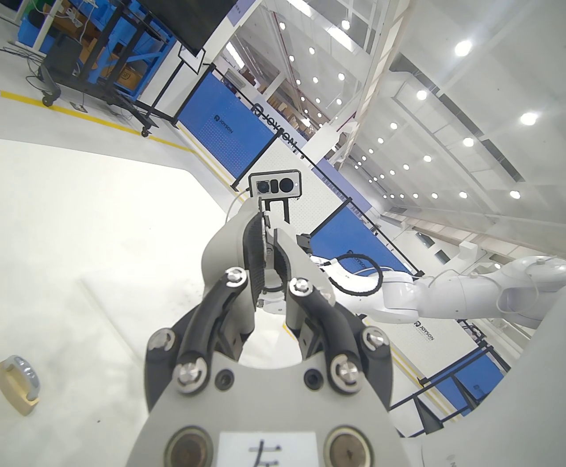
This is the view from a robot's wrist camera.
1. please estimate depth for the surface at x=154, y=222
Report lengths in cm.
45
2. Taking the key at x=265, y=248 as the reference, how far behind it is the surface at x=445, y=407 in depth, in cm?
269
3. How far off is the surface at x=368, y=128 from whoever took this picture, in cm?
569
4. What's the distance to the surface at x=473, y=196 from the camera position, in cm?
472
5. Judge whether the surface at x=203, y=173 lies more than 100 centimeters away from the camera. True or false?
true
